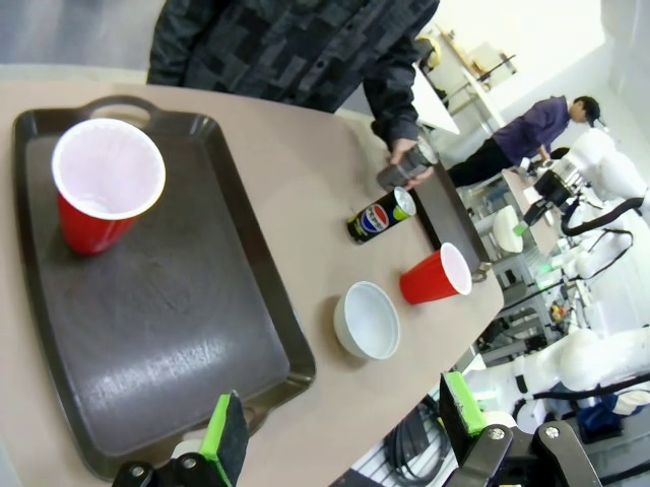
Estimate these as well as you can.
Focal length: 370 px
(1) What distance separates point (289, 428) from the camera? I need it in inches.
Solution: I'd estimate 16.8 in.
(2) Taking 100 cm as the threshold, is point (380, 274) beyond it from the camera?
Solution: no
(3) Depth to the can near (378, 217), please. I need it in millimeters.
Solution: About 616 mm.
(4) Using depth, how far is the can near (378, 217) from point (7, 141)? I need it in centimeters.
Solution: It comes to 54.8 cm.
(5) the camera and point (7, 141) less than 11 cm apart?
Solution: no
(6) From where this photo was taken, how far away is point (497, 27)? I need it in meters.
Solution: I'd say 3.686 m.
